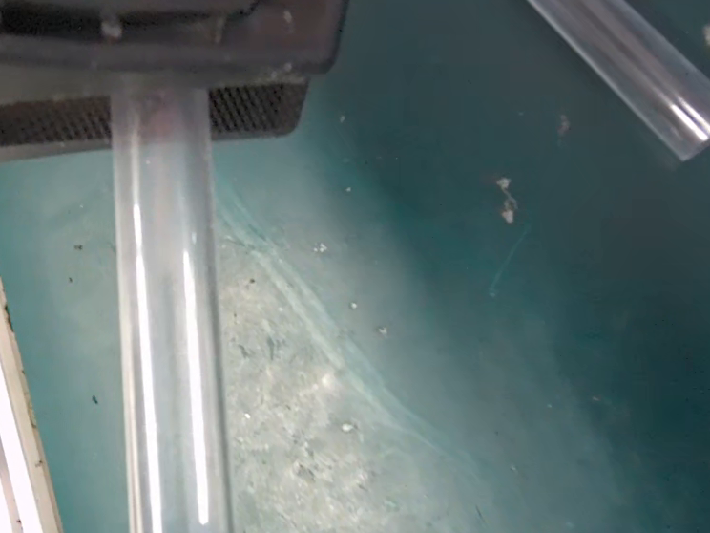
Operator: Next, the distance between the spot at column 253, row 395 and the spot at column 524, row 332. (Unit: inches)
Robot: Approx. 3.4 inches
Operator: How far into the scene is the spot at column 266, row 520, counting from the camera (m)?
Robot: Approx. 0.216 meters
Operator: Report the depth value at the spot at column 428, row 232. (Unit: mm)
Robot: Approx. 212 millimeters
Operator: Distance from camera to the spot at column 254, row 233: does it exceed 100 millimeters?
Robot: Yes
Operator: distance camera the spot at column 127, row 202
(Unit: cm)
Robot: Approx. 9.3 centimeters
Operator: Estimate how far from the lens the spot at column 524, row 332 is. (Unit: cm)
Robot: Approx. 20.2 centimeters
